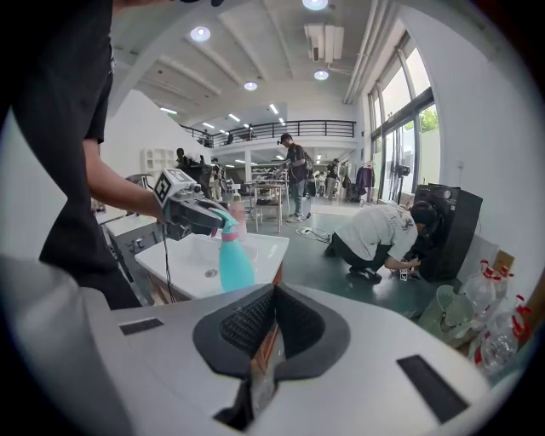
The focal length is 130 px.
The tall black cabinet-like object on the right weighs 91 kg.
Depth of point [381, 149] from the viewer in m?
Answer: About 3.1 metres
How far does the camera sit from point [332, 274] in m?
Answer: About 1.0 metres
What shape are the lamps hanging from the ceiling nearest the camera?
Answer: Round
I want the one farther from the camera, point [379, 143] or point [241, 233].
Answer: Point [379, 143]
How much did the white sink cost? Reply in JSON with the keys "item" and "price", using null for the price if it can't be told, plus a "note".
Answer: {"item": "white sink", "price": null, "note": "The price can't be told from the photo."}
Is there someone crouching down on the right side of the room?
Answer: Yes, a person in a light shirt is crouching on the floor there.
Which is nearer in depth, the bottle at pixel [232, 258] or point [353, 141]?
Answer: The bottle at pixel [232, 258]
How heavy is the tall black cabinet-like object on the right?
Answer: 91 kg
